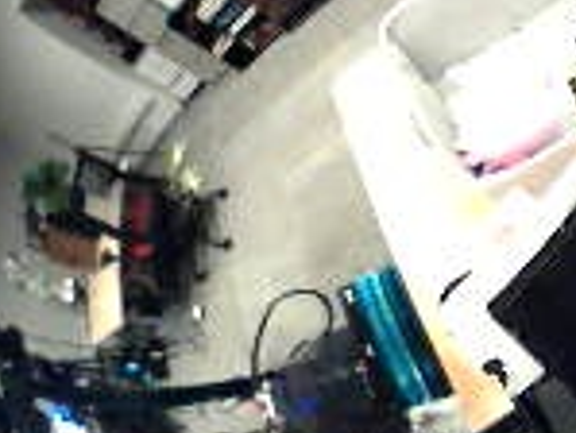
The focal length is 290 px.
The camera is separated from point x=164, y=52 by 2.47 m.
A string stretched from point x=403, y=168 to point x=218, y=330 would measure 2.02 m.
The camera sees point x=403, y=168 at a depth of 0.40 m.
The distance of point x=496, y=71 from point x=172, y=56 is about 2.93 m.
